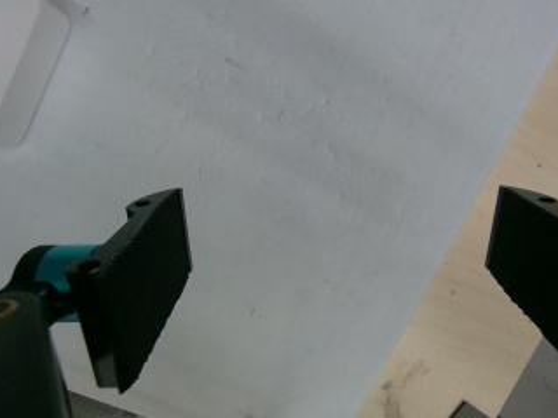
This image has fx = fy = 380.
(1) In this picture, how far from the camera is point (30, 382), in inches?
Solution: 1.9
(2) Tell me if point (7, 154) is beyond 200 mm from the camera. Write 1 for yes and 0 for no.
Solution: 1
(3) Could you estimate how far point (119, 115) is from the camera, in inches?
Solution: 9.2
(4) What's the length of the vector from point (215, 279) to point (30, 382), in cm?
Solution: 20.5
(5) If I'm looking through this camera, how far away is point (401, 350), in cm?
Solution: 27.9
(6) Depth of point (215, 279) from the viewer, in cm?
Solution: 25.1
